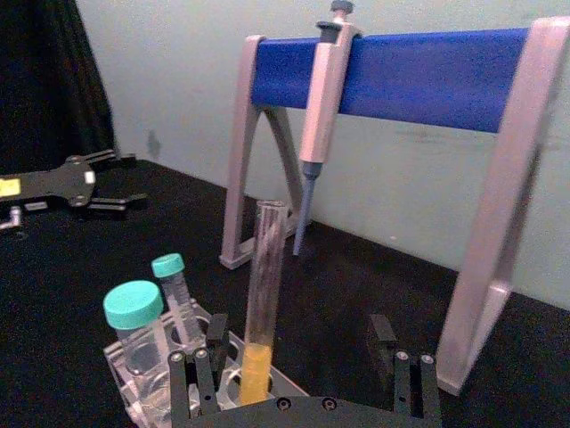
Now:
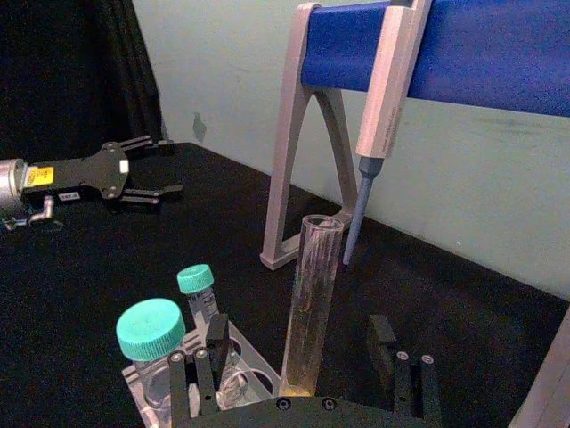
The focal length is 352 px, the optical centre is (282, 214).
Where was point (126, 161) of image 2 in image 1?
[91, 173]
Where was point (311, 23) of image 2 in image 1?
[258, 52]
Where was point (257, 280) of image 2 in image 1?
[218, 279]
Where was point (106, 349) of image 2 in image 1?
[76, 349]
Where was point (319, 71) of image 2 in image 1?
[266, 93]
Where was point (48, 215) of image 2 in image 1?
[16, 223]
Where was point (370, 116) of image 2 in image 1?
[310, 128]
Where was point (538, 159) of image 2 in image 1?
[445, 163]
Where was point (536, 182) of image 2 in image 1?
[446, 182]
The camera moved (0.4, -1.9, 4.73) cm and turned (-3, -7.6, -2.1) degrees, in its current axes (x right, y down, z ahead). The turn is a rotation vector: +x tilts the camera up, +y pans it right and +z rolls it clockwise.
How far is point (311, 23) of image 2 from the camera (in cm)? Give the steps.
Match in image 1: (258, 52)
Lens distortion: small
Corrected for the turn = (258, 52) rotated by (3, 7.6, 2.1) degrees = (311, 29)
Shift in y = 29 - 23 = 6 px, too small to triangulate
Estimated depth ≈ 32.4 cm
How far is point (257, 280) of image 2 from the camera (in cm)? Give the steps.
Match in image 1: (218, 279)
Lens distortion: small
Corrected for the turn = (218, 279) rotated by (3, 7.6, 2.1) degrees = (264, 258)
Shift in y = 258 - 280 = -22 px
Pixels from centre = 258 - 214 = 44 px
Depth = (focal length · move down - pixels from centre · move ahead) / shift = (352 · (-1.9) - 44 · 4.73) / (-22) = (-668.8 - 208.12) / (-22) = -876.92 / (-22) = 39.9 cm
